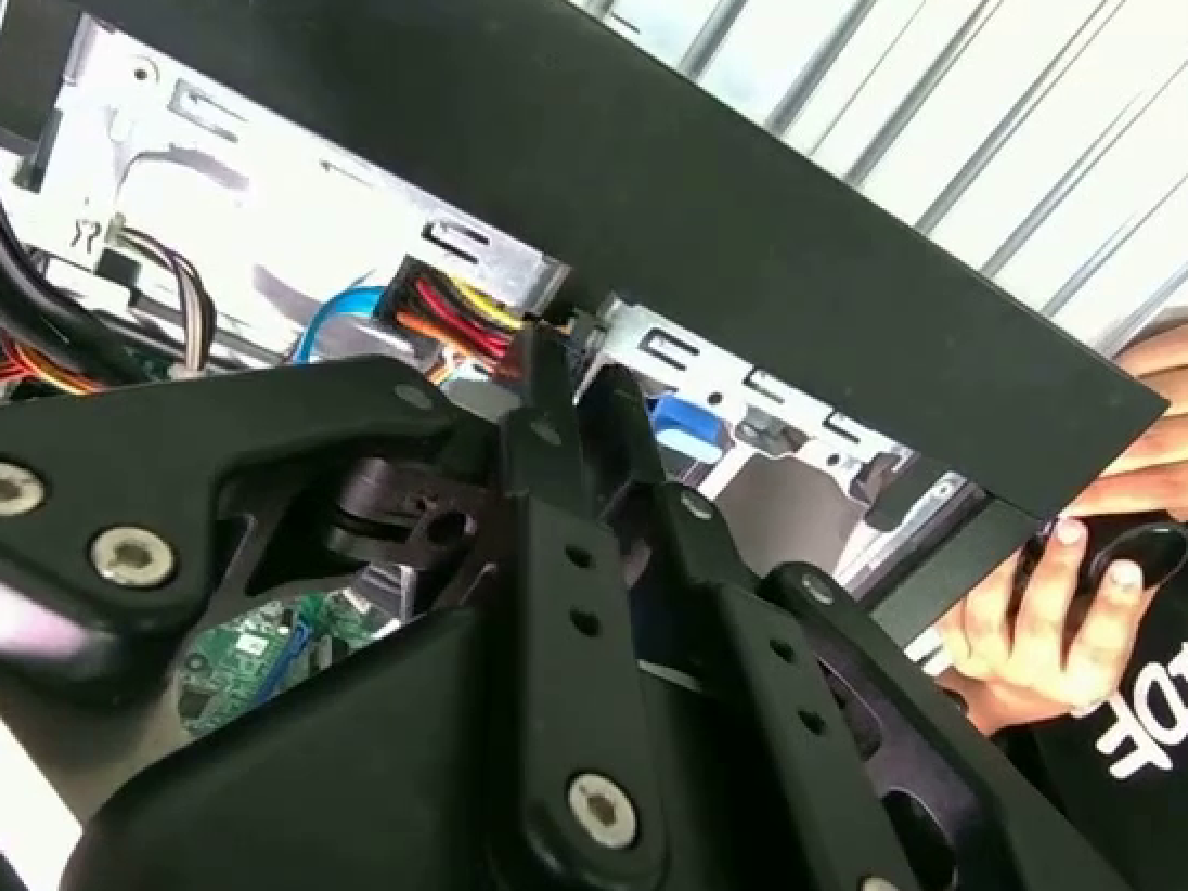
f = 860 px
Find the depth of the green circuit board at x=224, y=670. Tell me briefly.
Around 16.7 inches.
